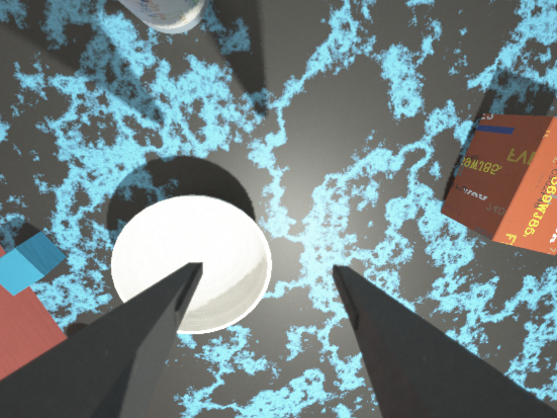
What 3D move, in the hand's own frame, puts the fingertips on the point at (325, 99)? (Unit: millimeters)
Roughly 48 mm right, 93 mm up and 115 mm forward.
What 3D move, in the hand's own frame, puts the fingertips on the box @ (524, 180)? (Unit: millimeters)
Roughly 193 mm right, 30 mm up and 75 mm forward.
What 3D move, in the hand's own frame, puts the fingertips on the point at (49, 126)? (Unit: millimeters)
Roughly 173 mm left, 71 mm up and 91 mm forward.
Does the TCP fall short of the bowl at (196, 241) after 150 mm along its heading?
no
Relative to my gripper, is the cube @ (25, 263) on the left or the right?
Left!
